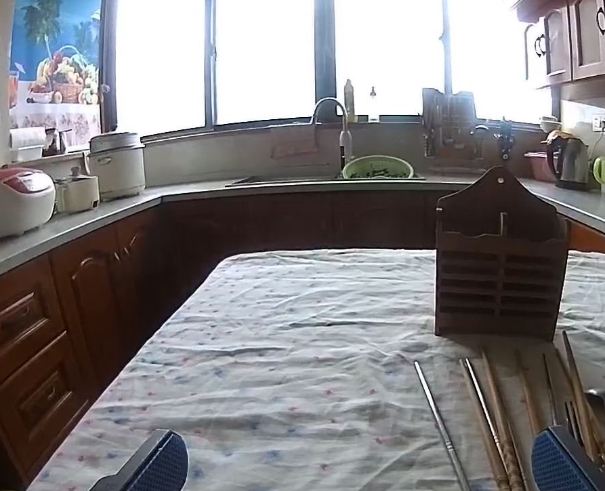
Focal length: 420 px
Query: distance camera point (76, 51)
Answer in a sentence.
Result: Point (76, 51) appears at a camera distance of 195.1 centimeters.
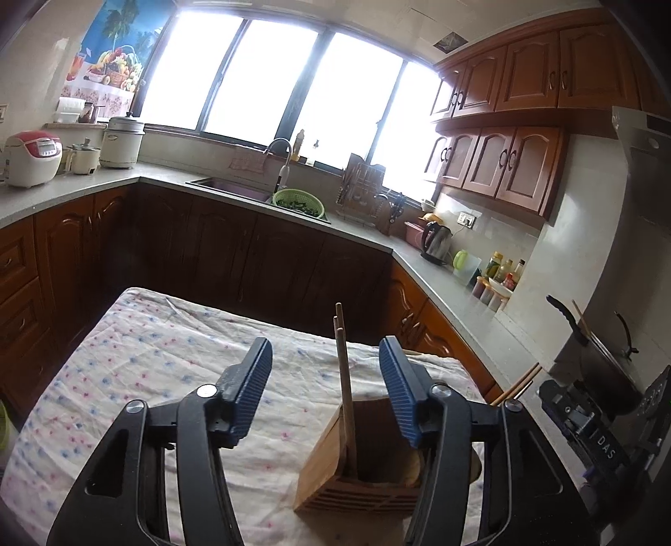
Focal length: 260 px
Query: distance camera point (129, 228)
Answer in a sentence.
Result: Point (129, 228) appears at a camera distance of 112.6 centimeters.
